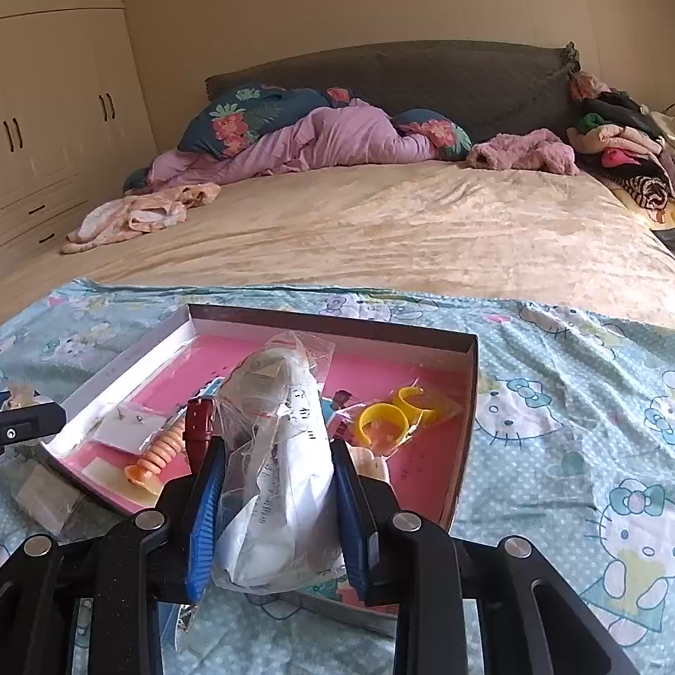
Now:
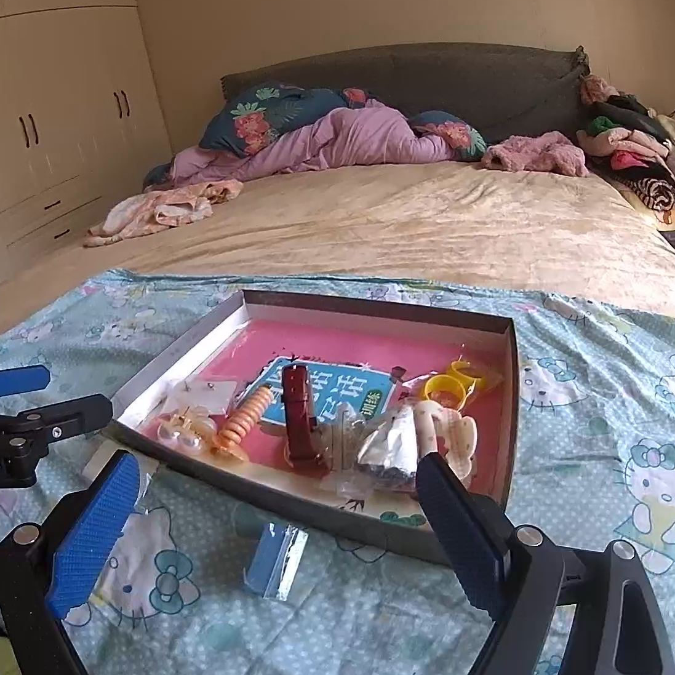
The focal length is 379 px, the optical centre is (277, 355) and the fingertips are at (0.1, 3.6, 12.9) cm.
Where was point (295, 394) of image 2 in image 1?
[197, 432]
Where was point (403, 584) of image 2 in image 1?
[317, 646]
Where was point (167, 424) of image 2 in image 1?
[94, 451]
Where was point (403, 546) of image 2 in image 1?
[314, 606]
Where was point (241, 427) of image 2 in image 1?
[160, 458]
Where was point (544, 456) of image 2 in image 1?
[503, 501]
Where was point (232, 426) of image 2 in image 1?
[151, 457]
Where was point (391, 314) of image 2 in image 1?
[343, 331]
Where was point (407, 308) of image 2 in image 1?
[362, 324]
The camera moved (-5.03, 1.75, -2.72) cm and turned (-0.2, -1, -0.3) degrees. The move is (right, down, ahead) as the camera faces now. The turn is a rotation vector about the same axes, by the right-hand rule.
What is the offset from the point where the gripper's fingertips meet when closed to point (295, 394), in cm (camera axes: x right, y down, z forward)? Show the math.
Match in image 1: (197, 432)
Lens distortion: small
Without the rotation = (197, 432) rotated by (0.2, 1, 0.3) degrees = (204, 430)
Shift in x = 204 − 295 = -91 px
Pixels from centre = 204 − 277 = -73 px
Depth = (focal length × move right − pixels from centre × move ahead) / shift = (379 × (-5.03) − (-73) × (-2.72)) / (-91) = (-1906.37 − 198.56) / (-91) = -2104.93 / (-91) = 23.1 cm
Right of the camera = (x − centre x) × depth / focal length = (295 − 277) × 23.1 / 379 = 1.1 cm
Down from the camera = (y − centre y) × depth / focal length = (394 − 355) × 23.1 / 379 = 2.4 cm
Offset = (right, down, depth) − fingertips = (1.1, 2.4, 23.1) − (0.1, 3.6, 12.9) = (1.0, -1.2, 10.2) cm
If I closed now, would that point be between the fingertips? no
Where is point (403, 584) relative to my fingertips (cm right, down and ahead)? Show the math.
Match in image 1: (317, 646)
Lens distortion: too large to triangulate
Depth by eye ≈ 17.8 cm
Right of the camera ≈ 7.2 cm
Down from the camera ≈ 13.1 cm
Offset = (right, down, depth) − fingertips = (7.2, 13.1, 17.8) − (0.1, 3.6, 12.9) = (7.1, 9.5, 4.9) cm
If I closed now, would that point be between the fingertips? no
